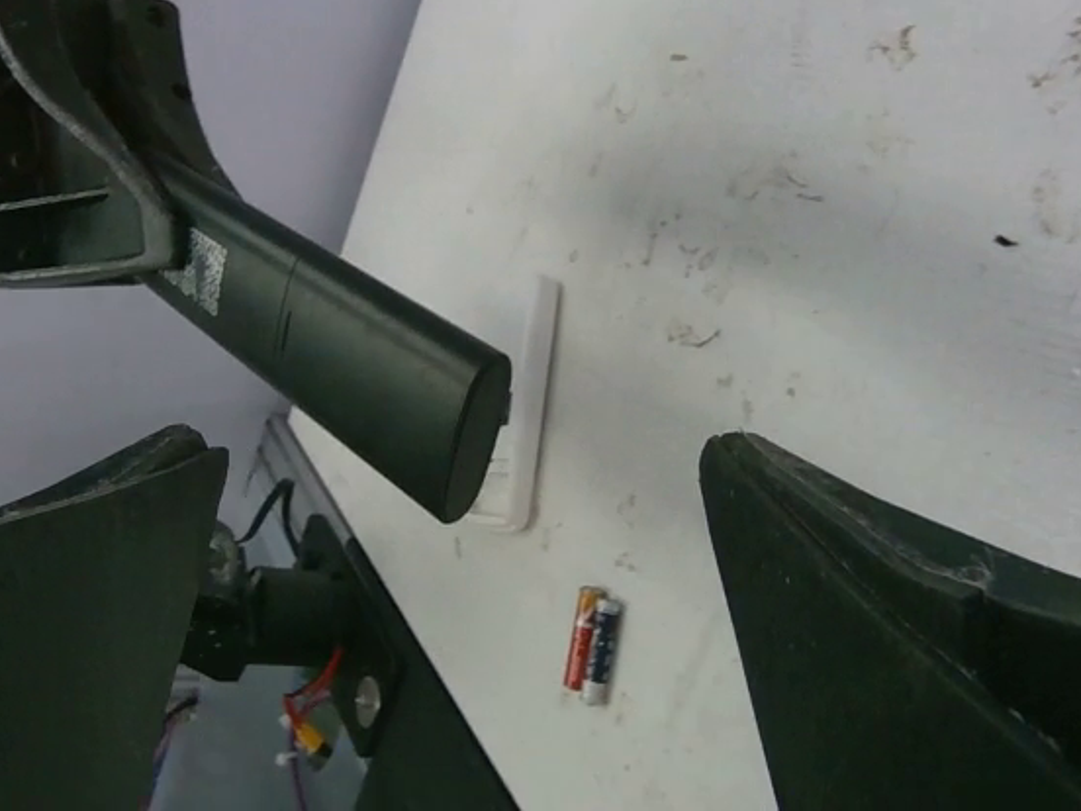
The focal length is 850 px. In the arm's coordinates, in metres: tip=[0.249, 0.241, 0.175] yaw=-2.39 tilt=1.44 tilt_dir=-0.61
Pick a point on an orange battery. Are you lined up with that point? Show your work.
Orange battery: pixel (594, 594)
Going straight down, the gripper lands at: (1003, 548)
Error right in the image ≈ -0.170 m
Error up in the image ≈ 0.011 m, after correcting for the viewing angle (in raw pixels, the point is below the landing spot)
Image right, in the arm's axes = (cos(yaw), sin(yaw)) = (cos(-2.39), sin(-2.39)) = (-0.731, -0.683)
Image up, in the arm's axes = (-sin(yaw), cos(yaw)) = (0.683, -0.731)
Move = error right · image right + error up · image up = -0.170 · (-0.731, -0.683) + 0.011 · (0.683, -0.731) = (0.132, 0.108) m
Goal = tip + move = (0.249, 0.241) + (0.132, 0.108) = (0.381, 0.349) m
Distance to move = √(0.132² + 0.108²) = 0.171 m
Lined up (within 0.02 m)? 0.171 ≥ 0.02, so no
